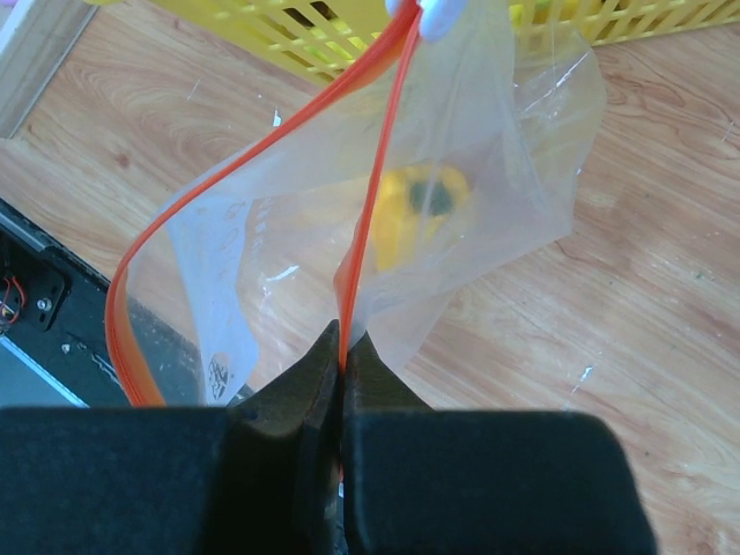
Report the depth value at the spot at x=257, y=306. 41.5 centimeters
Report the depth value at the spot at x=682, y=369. 32.1 centimeters
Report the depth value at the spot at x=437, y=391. 37.1 centimeters
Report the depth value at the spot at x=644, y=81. 31.8 centimeters
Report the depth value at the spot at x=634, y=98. 32.0 centimeters
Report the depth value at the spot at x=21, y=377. 50.2 centimeters
